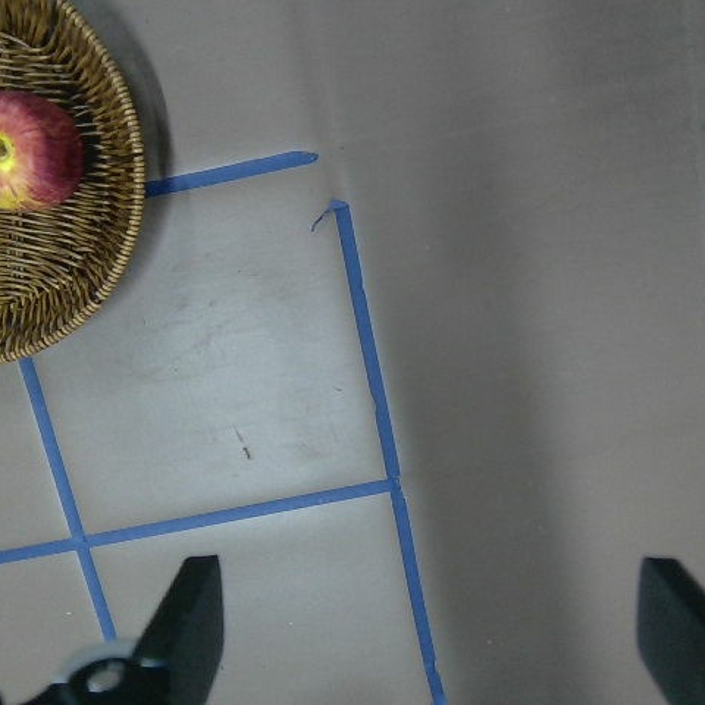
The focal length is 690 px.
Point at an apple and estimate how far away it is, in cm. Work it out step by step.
Location: (13, 150)
Opposite edges: (14, 91), (14, 209)
Size in the image = 209 − 91 = 118 px
Physical size ≈ 6.5 cm
Depth = focal length × physical size / size in the image = 690 × 6.5 / 118 = 38.0 cm
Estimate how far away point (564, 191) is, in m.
0.457
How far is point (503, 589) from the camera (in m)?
0.528
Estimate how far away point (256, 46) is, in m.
0.435
